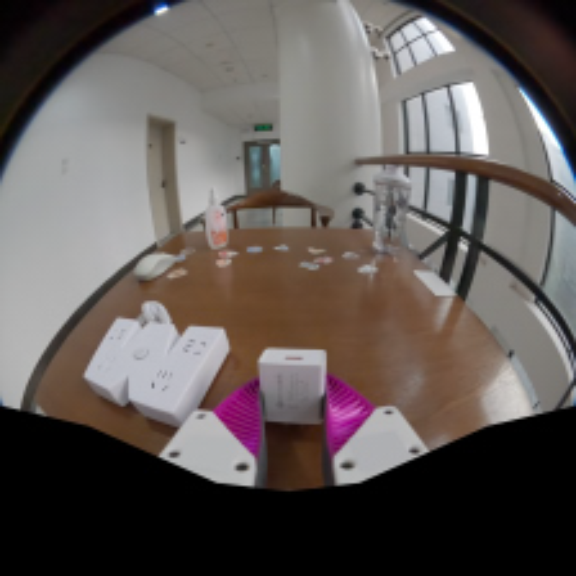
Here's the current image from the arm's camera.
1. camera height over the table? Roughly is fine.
about 18 cm
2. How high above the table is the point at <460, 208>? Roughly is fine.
about 14 cm
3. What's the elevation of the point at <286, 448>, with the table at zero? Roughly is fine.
about 0 cm
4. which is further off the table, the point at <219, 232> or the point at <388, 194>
the point at <388, 194>
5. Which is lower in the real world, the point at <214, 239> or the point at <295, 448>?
the point at <295, 448>
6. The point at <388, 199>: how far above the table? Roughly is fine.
about 13 cm
